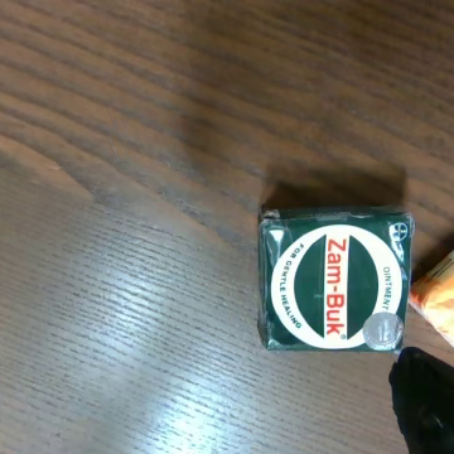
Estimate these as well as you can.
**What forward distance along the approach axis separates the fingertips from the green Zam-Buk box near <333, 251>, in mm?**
Approximately 80 millimeters.

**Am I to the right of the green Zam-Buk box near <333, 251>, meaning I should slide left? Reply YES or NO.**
NO

